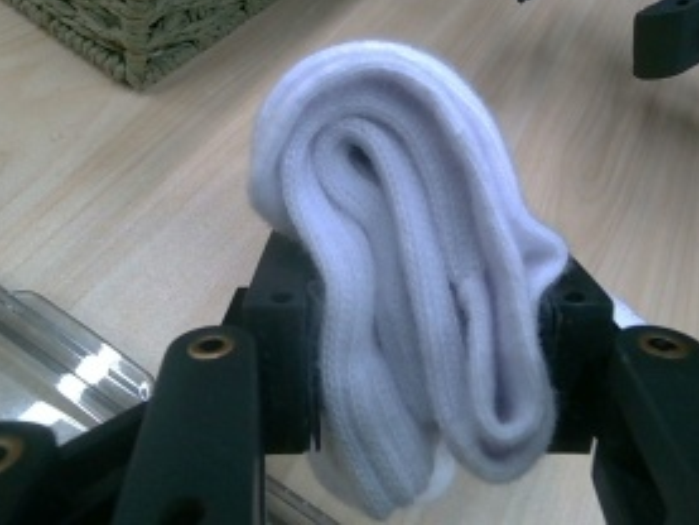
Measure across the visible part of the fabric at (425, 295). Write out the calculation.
Real size ≈ 6.2 cm
Opposite edges: (367, 44), (465, 464)
Size in the image = √((465 - 367)² + (464 - 44)²) = 431 px
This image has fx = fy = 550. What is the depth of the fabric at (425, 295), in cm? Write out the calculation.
Distance = focal length × real size / size in the image = 550 × 6.2 / 431 = 7.9 cm
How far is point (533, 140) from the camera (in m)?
0.243
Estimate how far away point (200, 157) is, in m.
0.180
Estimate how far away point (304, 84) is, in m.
0.079
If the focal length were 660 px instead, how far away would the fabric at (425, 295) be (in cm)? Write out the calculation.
Distance = focal length × real size / size in the image = 660 × 6.2 / 431 = 9.5 cm
